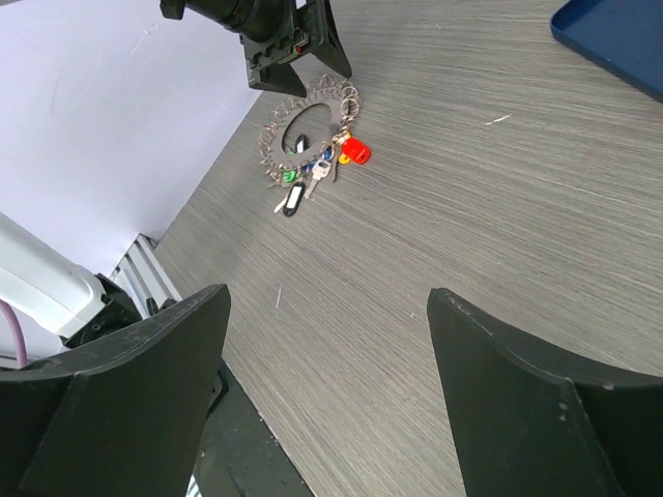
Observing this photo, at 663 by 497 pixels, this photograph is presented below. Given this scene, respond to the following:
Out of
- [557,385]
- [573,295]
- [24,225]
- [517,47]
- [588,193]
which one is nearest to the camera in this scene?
[557,385]

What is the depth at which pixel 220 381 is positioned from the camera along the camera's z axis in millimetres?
454

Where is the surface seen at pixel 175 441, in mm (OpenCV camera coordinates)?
(-41, 50, 103)

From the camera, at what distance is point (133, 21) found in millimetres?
584

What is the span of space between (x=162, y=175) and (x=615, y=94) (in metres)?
0.65

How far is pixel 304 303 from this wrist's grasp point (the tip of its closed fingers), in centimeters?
29.1

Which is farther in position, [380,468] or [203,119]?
[203,119]

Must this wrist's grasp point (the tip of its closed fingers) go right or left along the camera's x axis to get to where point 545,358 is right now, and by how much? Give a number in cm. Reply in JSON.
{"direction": "right", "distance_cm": 4.5}

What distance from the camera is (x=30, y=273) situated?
0.36m

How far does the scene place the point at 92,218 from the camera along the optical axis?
0.67 meters

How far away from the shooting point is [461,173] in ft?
1.26

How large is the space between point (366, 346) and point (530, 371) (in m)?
0.30

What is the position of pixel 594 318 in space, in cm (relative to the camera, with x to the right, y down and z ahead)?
(17.9, 4.8, 27.5)

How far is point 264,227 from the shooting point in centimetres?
52.8

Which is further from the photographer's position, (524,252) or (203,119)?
(203,119)

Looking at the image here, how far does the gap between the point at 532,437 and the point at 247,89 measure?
752 millimetres

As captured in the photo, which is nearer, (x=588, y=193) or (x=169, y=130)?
(x=588, y=193)

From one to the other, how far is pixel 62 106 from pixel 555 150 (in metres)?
0.64

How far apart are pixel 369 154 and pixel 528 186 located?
18.4 cm

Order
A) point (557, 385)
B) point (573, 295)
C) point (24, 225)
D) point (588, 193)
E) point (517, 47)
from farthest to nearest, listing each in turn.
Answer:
point (24, 225)
point (517, 47)
point (588, 193)
point (573, 295)
point (557, 385)

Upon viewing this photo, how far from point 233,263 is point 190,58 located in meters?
0.36

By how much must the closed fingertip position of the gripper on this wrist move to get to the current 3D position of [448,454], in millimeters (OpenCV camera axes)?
(87, 133, 146)

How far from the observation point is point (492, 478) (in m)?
0.09

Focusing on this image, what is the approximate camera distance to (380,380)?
0.35 m

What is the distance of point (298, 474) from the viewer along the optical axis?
359 millimetres

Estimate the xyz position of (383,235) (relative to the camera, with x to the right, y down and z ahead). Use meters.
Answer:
(0.051, -0.013, 0.409)

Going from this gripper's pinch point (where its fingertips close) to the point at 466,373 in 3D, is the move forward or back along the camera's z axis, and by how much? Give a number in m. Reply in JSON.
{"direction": "back", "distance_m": 0.042}
